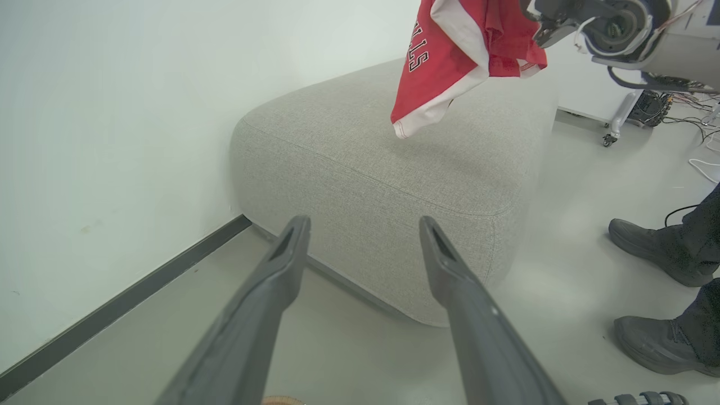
[request] The point at (618, 118) vs the seat at (394, 169): how much deeper into the scene is the first? In meters, please.
[reply] 0.926
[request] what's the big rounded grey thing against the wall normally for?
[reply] Sitting on
[request] Using depth, how far is the seat at (394, 169) from the spot at (138, 357)? In meters, please.
[reply] 0.571
[request] For this image, determine the depth of the spot at (142, 292). In meters, please.
[reply] 0.556
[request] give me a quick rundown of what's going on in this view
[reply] A robot arm at the top right is holding a red and white garment above a rounded grey ottoman next to a white wall. Two dark gripper fingers reach in from the bottom, and someone in dark shoes is standing on the right. There are also some cables and a caster wheel in the background.
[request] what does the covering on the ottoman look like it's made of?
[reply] It looks like a woven grey upholstery fabric.
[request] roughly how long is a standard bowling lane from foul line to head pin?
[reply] About 18 m (60 ft)
